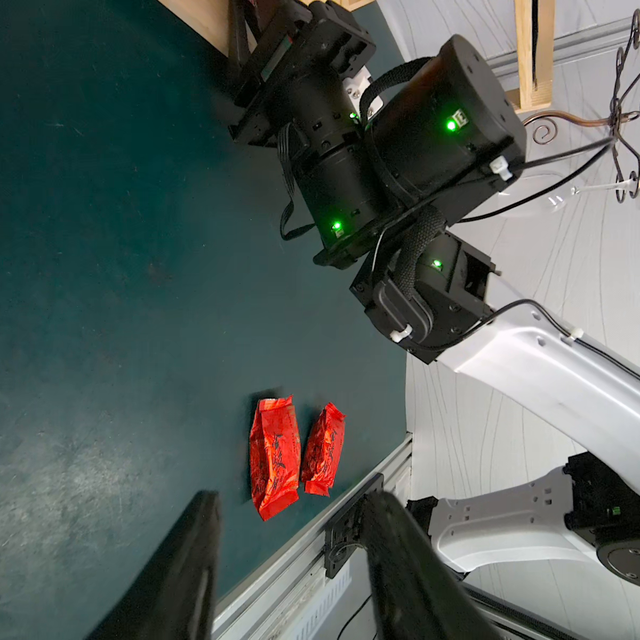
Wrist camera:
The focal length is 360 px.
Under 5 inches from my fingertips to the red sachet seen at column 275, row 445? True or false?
false

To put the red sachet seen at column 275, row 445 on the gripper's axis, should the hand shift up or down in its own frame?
down

